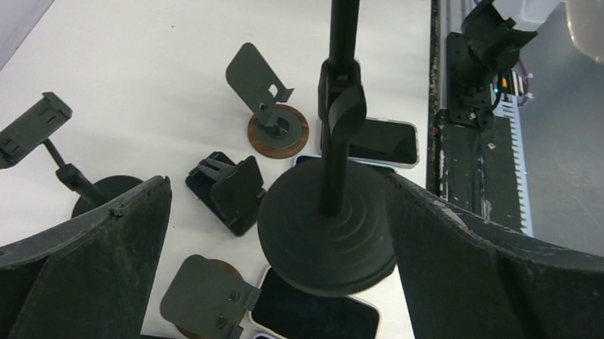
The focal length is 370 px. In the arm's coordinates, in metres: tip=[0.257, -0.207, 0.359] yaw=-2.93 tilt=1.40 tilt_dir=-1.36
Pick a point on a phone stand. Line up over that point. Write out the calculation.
Phone stand: at (291, 133)
Going straight down, the gripper lands at: (277, 245)
Error right in the image: about 0.020 m
Error up in the image: about 0.222 m
Image right, in the arm's axes = (cos(yaw), sin(yaw)) = (cos(-2.93), sin(-2.93)) = (-0.978, -0.210)
Image up, in the arm's axes = (-sin(yaw), cos(yaw)) = (0.210, -0.978)
Move = error right * image right + error up * image up = 0.020 * (-0.978, -0.210) + 0.222 * (0.210, -0.978) = (0.027, -0.221) m
Goal = tip + move = (0.257, -0.207) + (0.027, -0.221) = (0.284, -0.428) m
Distance to move = sqrt(0.027^2 + (-0.221)^2) = 0.223 m
Lined up to begin with (within 0.02 m)? 0.223 >= 0.02, so no
